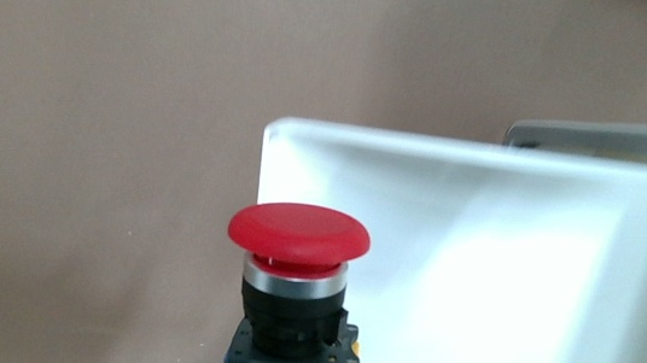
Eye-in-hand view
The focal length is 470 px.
What is the longest dimension of the small red mushroom-capped push button located at (298, 241)? Answer: about 4 cm
Where along the depth axis is the small red mushroom-capped push button located at (298, 241), counting from the camera? Answer: about 13 cm
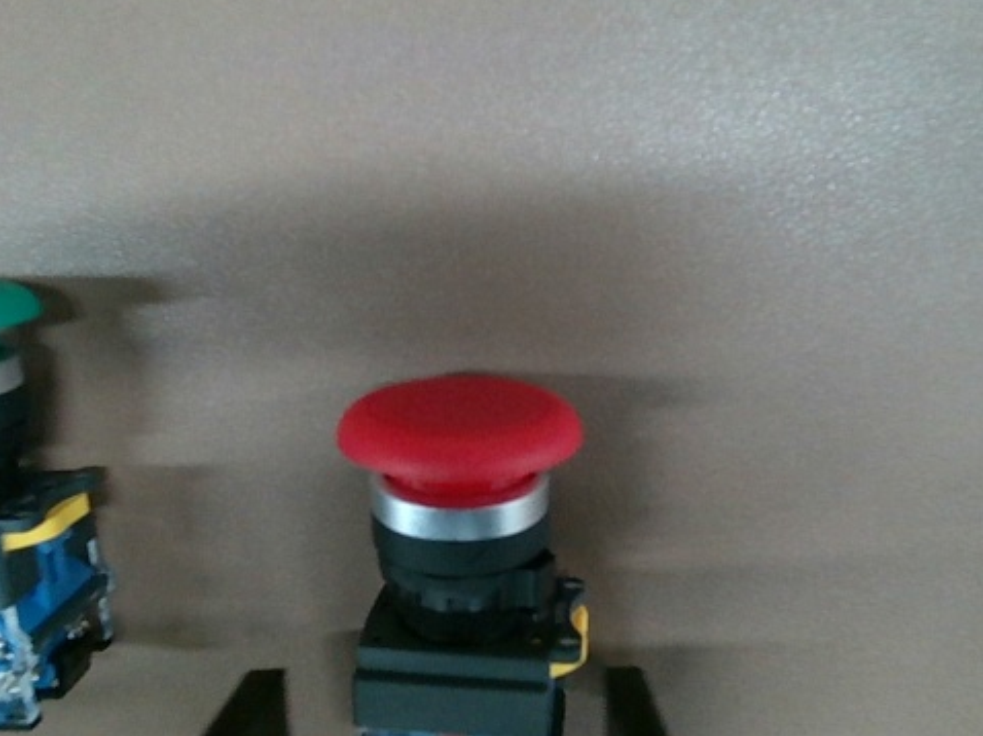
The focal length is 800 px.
Where along the depth axis is the red button located at (457, 440), counting from the camera? Answer: about 12 cm
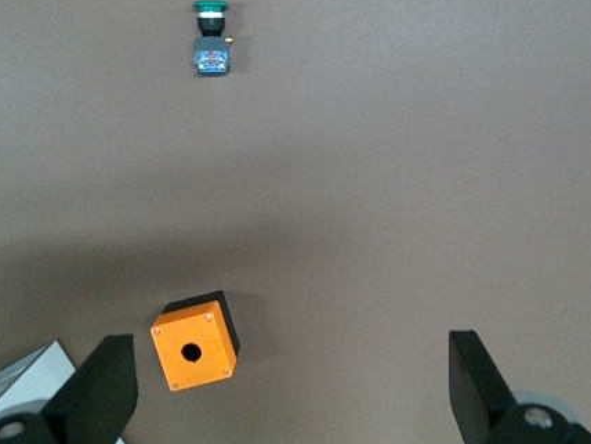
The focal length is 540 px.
Where along the depth axis is the orange box located at (194, 331), counting from the camera? Answer: about 58 cm
